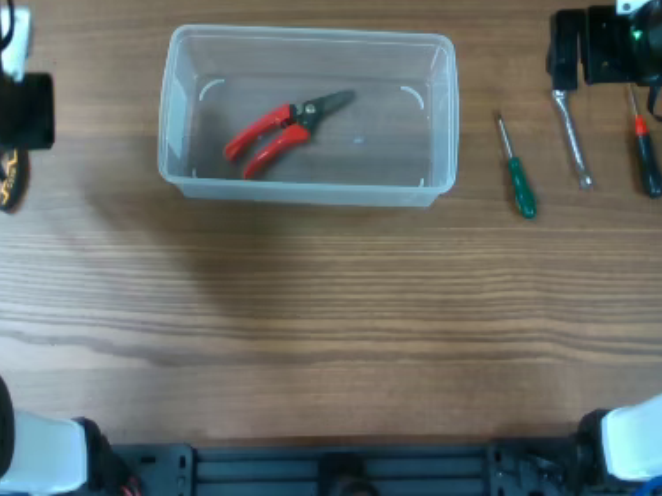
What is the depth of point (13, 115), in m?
0.682
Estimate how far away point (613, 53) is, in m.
0.676
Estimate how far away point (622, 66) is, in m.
0.677
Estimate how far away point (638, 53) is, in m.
0.643
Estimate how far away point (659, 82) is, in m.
0.685
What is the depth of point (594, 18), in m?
0.676
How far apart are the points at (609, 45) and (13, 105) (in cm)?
50.1
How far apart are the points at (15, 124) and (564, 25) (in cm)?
48.4
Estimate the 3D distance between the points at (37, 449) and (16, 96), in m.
0.286
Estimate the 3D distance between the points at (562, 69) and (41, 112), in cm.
46.3
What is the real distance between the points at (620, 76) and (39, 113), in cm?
50.7
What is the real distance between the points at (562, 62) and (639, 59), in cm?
6.8
